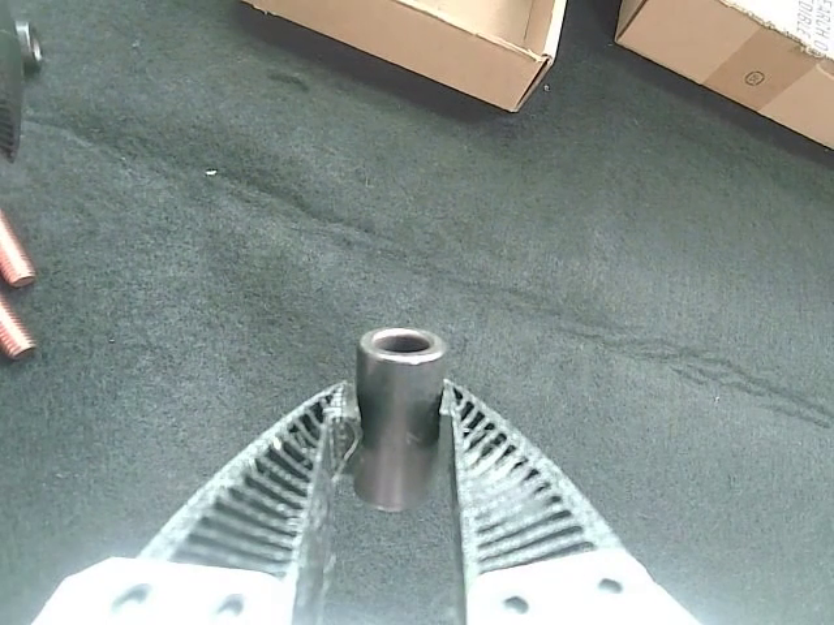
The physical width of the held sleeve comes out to 16 mm.
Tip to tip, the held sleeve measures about 40 mm.
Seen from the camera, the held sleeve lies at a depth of 121 mm.
